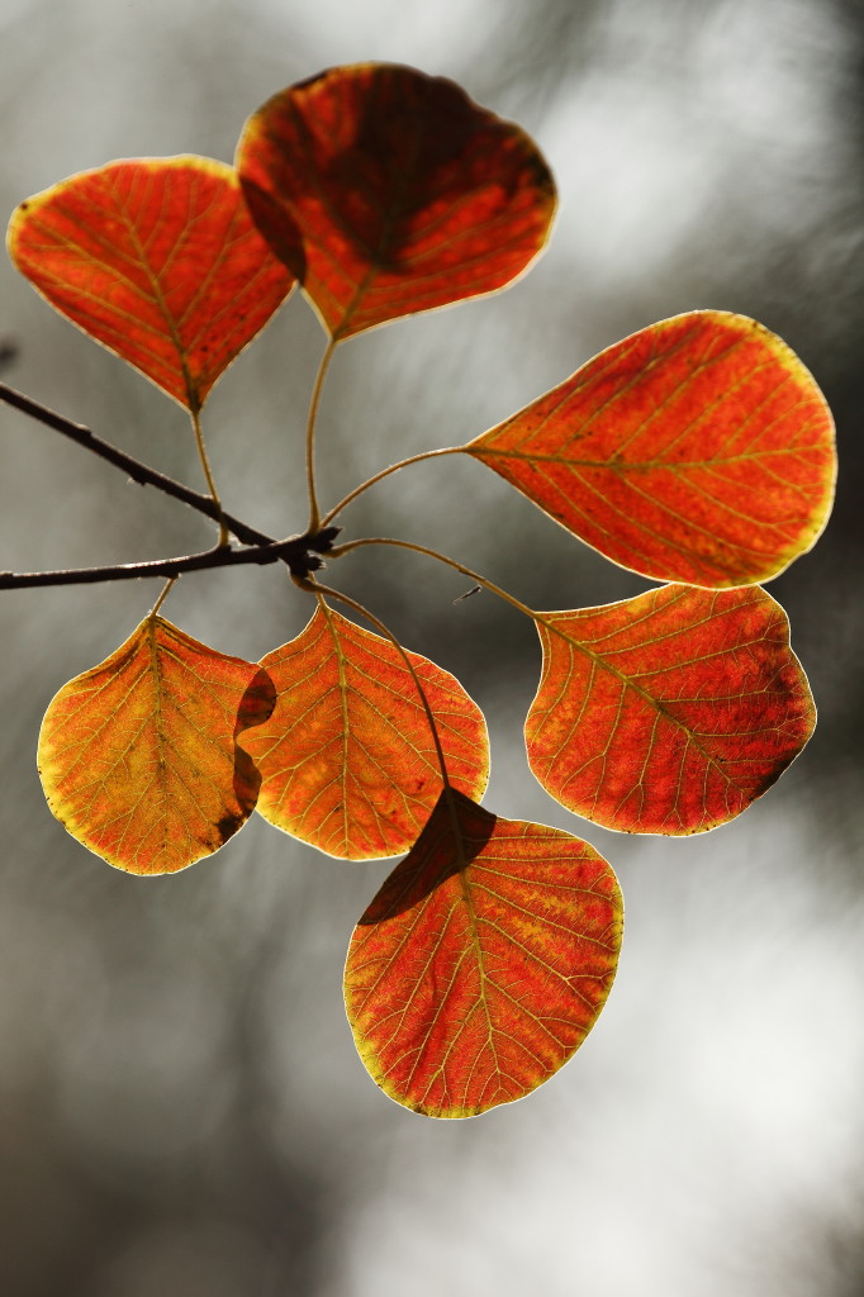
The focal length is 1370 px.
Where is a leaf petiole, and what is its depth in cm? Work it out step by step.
Position in the image: (441, 559)
Opposite edges: (335, 546), (535, 613)
Size in pixels = √((535 - 335)² + (613 - 546)²) = 211 px
Physical size ≈ 3.1 cm
Depth = focal length × physical size / size in pixels = 1370 × 3.1 / 211 = 20.1 cm
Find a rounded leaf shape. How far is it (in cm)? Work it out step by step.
Position in the image: (682, 451)
Opposite edges: (466, 446), (834, 456)
Size in pixels = √((834 - 466)² + (456 - 446)²) = 368 px
Physical size ≈ 5.0 cm
Depth = focal length × physical size / size in pixels = 1370 × 5.0 / 368 = 18.6 cm
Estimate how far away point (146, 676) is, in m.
0.216
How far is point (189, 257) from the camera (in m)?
0.177
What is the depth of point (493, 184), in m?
0.167
